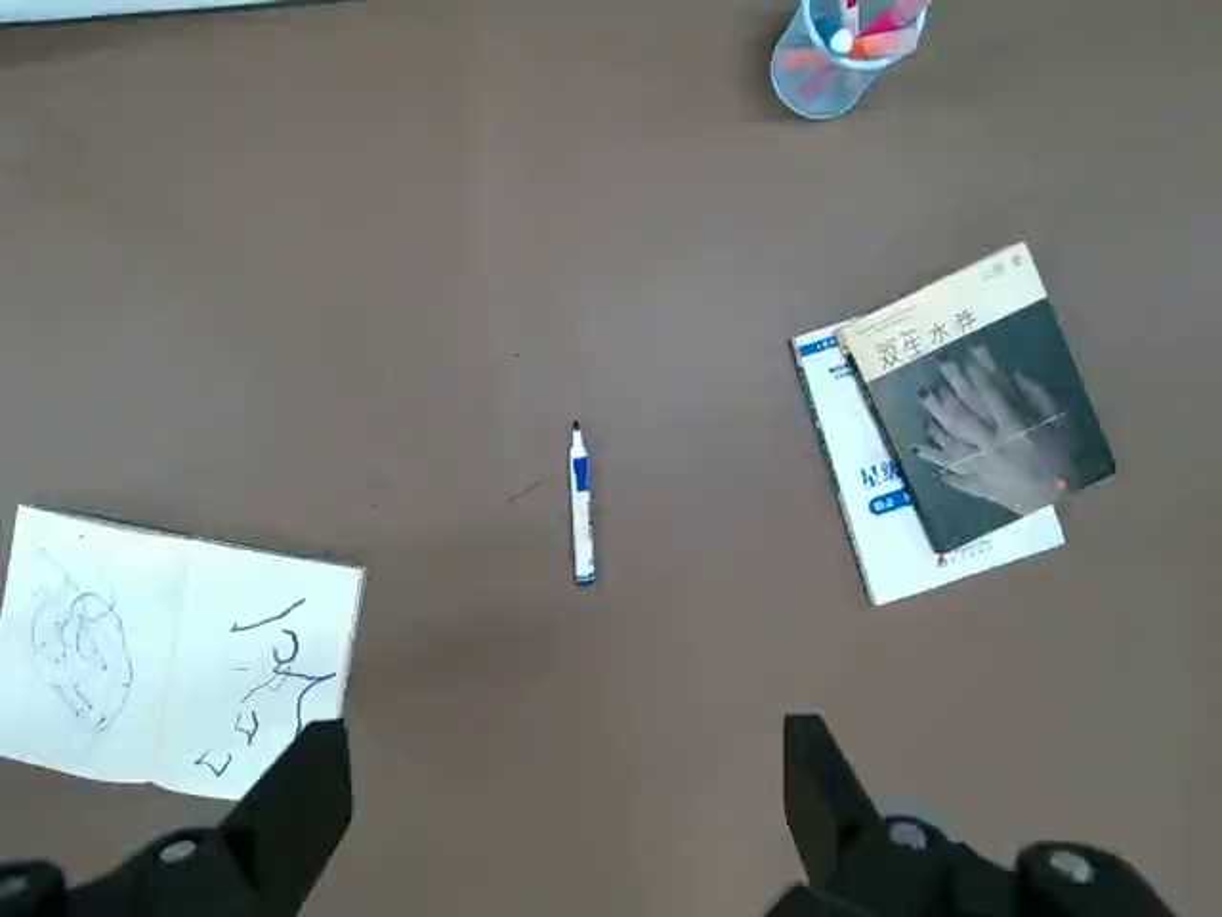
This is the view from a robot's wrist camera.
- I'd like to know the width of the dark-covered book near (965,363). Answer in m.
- 0.164 metres.
